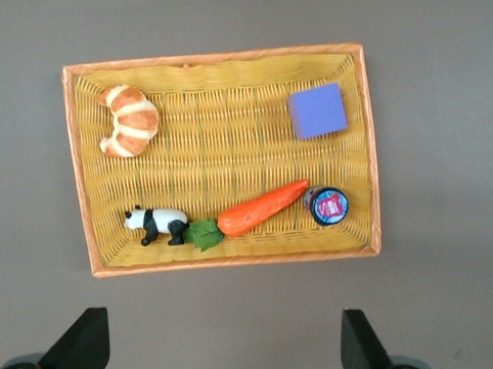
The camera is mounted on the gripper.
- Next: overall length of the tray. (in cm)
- 39.6 centimetres
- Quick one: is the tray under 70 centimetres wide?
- yes
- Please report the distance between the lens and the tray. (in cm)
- 53.1 centimetres
